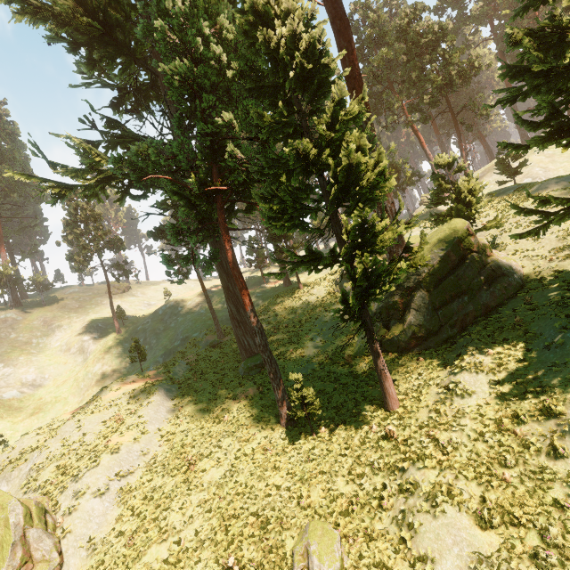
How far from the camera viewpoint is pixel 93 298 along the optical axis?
64.2 m

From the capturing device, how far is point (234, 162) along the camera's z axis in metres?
14.9

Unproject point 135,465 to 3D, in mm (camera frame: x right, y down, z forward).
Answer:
(-9013, 10896, 17219)

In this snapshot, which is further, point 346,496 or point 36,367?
point 36,367

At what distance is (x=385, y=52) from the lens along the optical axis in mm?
40531

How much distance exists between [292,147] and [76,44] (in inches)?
907

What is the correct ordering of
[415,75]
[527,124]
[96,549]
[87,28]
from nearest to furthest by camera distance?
1. [527,124]
2. [96,549]
3. [87,28]
4. [415,75]

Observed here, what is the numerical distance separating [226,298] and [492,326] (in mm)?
19381

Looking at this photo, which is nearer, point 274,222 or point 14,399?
point 274,222

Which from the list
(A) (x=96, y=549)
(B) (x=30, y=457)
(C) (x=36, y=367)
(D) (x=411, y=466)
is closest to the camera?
(D) (x=411, y=466)

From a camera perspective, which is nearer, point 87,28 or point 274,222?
point 274,222

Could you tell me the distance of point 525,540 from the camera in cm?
823

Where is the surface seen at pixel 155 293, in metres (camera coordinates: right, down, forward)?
(-33.31, 2.17, 73.25)

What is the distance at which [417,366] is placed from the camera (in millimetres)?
16906

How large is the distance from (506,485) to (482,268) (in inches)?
485

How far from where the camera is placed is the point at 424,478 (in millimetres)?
10734

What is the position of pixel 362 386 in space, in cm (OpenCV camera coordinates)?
(481, 636, 1778)

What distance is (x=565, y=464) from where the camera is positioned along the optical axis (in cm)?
924

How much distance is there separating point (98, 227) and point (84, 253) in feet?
18.3

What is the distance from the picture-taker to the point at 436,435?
39.4ft

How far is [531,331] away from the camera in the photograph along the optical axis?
1427 centimetres

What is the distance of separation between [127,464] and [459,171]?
29.8 meters

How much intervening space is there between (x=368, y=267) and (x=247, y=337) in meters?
16.0
